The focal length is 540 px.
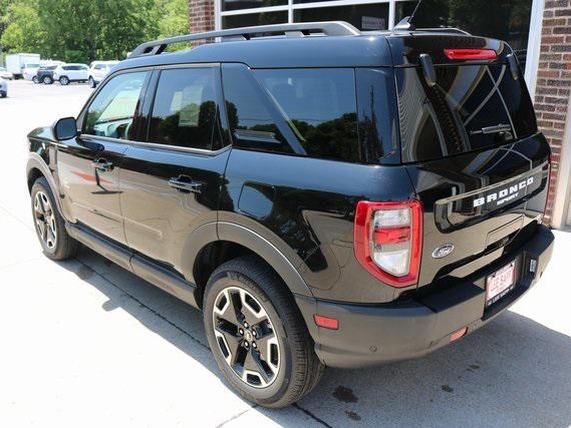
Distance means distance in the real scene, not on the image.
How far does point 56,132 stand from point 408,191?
2.91 m

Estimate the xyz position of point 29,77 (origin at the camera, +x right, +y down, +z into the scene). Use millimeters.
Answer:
(-22368, -11930, 46385)

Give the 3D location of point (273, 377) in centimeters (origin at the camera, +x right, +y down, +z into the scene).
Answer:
(-6, 82, 269)

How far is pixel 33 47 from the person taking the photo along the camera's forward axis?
181ft

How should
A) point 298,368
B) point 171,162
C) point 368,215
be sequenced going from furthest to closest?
point 171,162 > point 298,368 > point 368,215

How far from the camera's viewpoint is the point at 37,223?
5.02m

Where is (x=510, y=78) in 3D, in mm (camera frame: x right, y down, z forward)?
(1201, -724, 2902)

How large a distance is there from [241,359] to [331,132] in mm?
1357

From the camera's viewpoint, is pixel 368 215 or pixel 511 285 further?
pixel 511 285

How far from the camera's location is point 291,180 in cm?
240

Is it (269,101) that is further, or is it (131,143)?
(131,143)

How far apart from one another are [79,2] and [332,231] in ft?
182

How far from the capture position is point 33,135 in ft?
15.7

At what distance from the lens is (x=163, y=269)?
3.34 meters

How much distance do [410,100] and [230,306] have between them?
4.56 feet

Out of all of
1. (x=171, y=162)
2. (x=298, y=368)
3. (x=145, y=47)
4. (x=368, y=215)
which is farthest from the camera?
(x=145, y=47)

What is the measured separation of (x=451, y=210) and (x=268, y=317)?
0.98 m

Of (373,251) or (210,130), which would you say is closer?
(373,251)

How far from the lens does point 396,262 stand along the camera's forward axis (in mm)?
2206

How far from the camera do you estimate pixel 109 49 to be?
52.5 metres

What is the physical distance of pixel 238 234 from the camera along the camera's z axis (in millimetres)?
2618

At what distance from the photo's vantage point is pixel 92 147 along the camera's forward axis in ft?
12.4

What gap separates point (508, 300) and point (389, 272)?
0.93 meters
